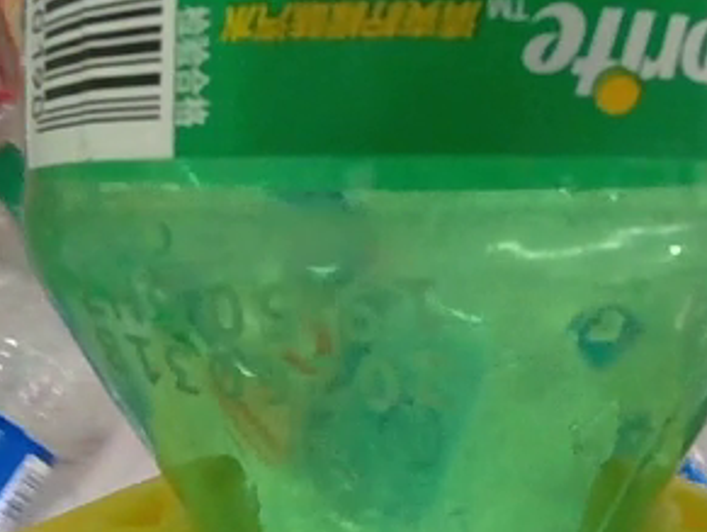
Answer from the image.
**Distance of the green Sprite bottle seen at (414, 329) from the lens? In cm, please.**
6 centimetres

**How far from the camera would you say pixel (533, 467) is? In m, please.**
0.06 metres

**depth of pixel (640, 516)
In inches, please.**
3 inches

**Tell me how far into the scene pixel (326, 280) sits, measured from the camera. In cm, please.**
6 centimetres

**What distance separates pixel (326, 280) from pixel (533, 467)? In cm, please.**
2 centimetres

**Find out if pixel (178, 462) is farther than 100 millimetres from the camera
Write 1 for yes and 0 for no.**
0

